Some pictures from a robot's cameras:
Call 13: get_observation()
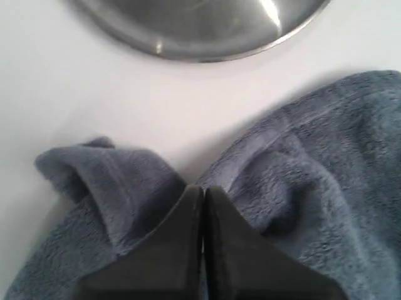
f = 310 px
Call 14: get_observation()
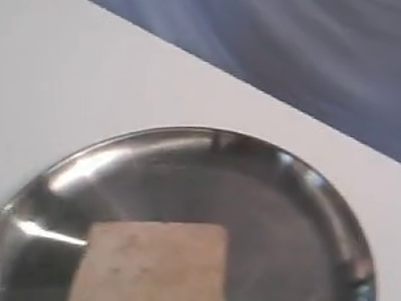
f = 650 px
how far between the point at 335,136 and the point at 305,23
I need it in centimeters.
Around 60.3 centimetres.
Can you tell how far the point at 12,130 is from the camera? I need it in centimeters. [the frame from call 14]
The camera is 54.1 centimetres from the point at 12,130.
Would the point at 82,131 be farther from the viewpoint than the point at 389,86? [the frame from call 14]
No.
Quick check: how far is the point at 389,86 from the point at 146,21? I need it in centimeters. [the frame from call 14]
Close to 51.0 centimetres.
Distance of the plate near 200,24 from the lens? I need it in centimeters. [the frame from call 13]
26.1 centimetres or so.
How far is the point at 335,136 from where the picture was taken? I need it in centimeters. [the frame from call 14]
It's 55.2 centimetres away.
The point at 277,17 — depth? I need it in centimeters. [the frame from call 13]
It's about 25.9 centimetres away.
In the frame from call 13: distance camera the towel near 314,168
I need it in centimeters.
I'd estimate 20.9 centimetres.
